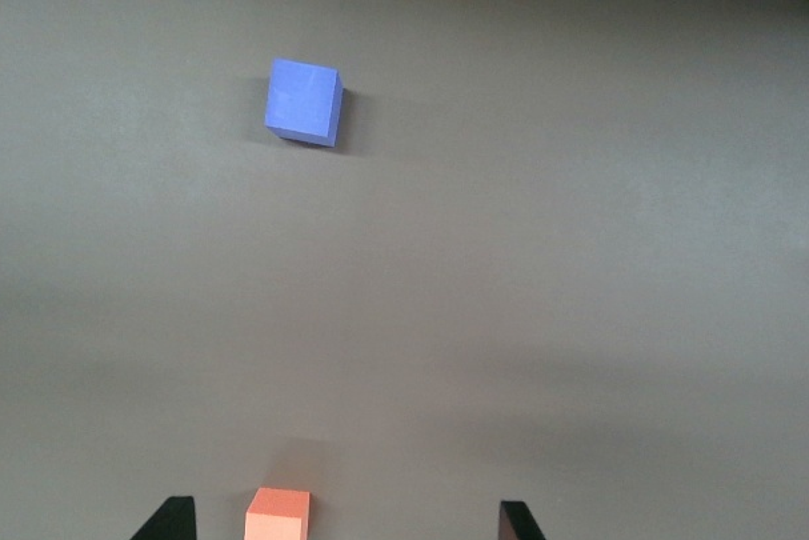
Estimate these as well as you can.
Q1. Suppose the picture is rotated 270 degrees clockwise. Is the orange block at pixel 277,514 then in the bottom or top half?
[1] bottom
[2] top
A1. 1

Q2. After flipping this image so top swaps with bottom, is the orange block at pixel 277,514 on the right or left?
[1] left
[2] right
A2. 1

